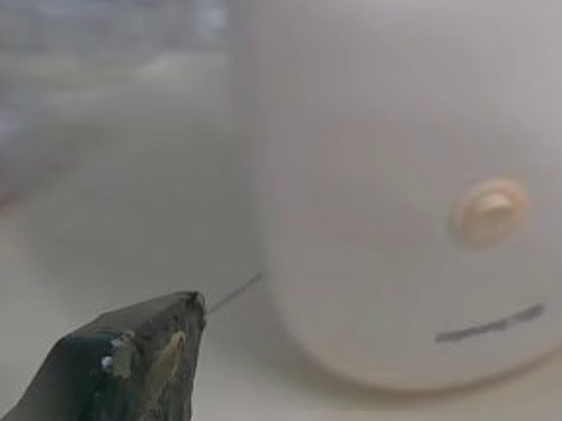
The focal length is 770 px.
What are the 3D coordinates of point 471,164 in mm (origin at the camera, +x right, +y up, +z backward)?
(55, 13, -220)

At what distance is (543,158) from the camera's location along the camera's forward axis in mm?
226

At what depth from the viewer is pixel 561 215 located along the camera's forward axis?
240 mm

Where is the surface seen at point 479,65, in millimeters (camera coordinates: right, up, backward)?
(54, 39, -206)

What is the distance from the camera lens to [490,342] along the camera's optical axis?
0.257 meters

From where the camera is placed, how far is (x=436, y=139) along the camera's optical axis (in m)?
0.216

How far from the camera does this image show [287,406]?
0.281m

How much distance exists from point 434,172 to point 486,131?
0.019 metres

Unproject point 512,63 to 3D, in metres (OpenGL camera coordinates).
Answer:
(0.064, 0.041, -0.208)

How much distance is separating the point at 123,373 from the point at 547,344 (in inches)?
8.73

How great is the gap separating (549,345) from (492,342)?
0.024 meters

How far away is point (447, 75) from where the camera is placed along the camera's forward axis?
0.207m

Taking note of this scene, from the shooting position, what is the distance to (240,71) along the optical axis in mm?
244

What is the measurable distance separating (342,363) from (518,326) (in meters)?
0.065

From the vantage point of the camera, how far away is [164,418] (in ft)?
0.276

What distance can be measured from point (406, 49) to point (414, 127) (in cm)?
2.3

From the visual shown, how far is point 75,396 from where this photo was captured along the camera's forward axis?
68mm

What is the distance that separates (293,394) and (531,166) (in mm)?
124
